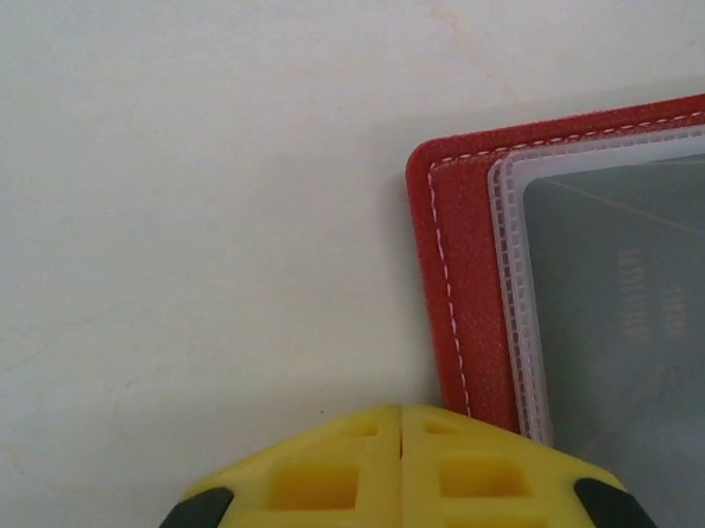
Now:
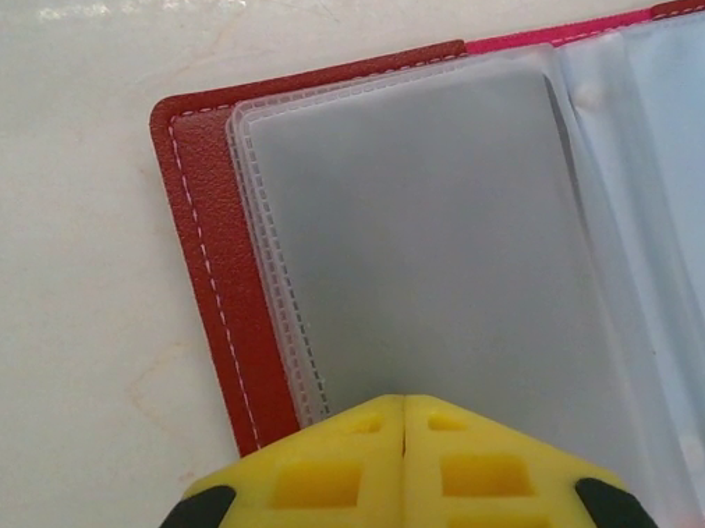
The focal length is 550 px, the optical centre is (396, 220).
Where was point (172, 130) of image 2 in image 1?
moved
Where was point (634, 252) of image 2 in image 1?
out of view
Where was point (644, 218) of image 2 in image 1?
out of view
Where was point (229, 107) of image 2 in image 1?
moved
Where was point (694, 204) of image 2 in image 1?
out of view
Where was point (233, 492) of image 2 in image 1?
on the gripper
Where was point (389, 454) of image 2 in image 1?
on the gripper
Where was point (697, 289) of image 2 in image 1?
out of view
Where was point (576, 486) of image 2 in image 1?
on the gripper
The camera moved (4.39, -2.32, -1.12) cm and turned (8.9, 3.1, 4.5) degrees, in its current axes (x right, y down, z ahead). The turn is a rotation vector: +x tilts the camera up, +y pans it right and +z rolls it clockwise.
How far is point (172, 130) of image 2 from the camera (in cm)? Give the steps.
Same point in image 1: it moved, so can't triangulate
Estimated depth ~ 10.0 cm
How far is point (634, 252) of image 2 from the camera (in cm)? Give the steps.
Same point in image 1: out of view, so can't triangulate
Estimated depth ~ 10.7 cm
